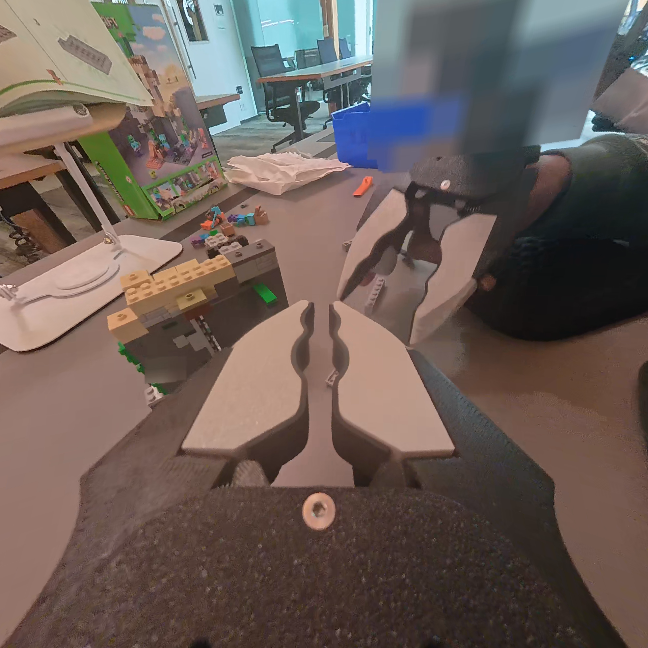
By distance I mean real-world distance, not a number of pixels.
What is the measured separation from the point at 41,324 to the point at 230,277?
285 mm

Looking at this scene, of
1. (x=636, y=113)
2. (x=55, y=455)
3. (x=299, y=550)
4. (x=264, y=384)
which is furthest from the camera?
(x=636, y=113)

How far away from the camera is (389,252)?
0.238 meters

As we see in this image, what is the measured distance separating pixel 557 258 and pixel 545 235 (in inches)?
1.58

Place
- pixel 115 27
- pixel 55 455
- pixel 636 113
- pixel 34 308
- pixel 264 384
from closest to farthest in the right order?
pixel 264 384
pixel 55 455
pixel 34 308
pixel 115 27
pixel 636 113

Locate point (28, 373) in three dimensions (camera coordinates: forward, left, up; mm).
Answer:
(260, 283, -48)

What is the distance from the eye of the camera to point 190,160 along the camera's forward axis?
520mm

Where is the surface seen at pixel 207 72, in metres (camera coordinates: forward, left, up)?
(4.574, 1.968, 4.239)

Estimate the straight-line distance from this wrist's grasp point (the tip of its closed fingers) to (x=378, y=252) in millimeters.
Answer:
94

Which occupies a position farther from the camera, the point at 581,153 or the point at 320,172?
the point at 320,172

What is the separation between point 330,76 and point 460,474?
372.5 cm

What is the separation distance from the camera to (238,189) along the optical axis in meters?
0.581

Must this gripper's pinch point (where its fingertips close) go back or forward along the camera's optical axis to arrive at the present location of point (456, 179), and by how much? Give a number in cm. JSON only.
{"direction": "forward", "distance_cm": 3.4}

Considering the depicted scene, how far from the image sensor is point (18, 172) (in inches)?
44.71

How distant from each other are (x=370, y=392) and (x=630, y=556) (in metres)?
0.174

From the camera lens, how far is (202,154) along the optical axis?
539mm

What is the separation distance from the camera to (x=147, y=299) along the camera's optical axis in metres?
0.162

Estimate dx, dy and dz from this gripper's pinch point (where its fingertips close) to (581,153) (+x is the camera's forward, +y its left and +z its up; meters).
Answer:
(0.070, -0.203, 0.124)

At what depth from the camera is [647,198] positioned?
0.714ft

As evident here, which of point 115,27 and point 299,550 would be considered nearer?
point 299,550

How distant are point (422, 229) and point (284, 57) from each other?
6.778m

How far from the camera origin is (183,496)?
0.177ft

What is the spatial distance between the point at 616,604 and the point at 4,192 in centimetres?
186.9

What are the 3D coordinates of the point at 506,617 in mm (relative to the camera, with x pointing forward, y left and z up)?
(38, -26, -41)

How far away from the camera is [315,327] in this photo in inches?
10.47

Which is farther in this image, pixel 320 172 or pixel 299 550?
pixel 320 172

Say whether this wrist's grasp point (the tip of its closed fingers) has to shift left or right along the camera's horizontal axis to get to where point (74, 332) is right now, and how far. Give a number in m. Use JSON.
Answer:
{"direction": "left", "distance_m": 0.272}
